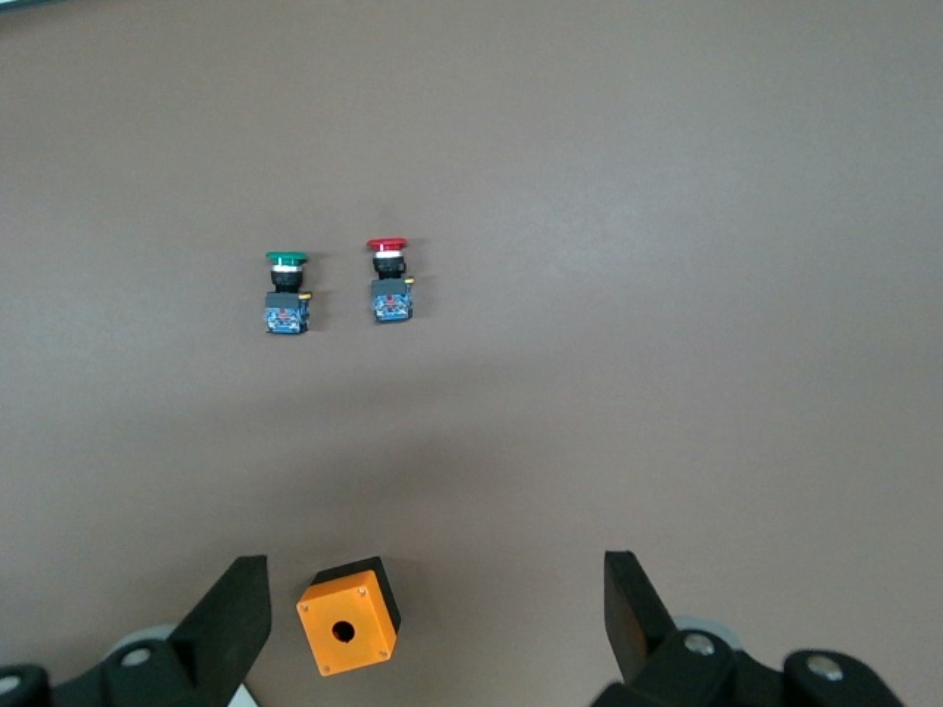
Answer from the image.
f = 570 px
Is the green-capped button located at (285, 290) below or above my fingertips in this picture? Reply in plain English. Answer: The green-capped button located at (285, 290) appears above the fingertips in the picture.
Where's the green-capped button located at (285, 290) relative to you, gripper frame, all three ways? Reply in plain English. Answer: To land the fingertips on the green-capped button located at (285, 290), translate the gripper 6.6 inches to the left, 3.0 inches up and 15.6 inches forward.
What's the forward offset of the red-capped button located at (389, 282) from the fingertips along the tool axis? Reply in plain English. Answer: The approach depth from the fingertips to the red-capped button located at (389, 282) is about 15.2 inches.
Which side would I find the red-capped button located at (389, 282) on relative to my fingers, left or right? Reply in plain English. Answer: The red-capped button located at (389, 282) lies to the gripper's left.
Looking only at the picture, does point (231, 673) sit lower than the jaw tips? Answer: Yes.
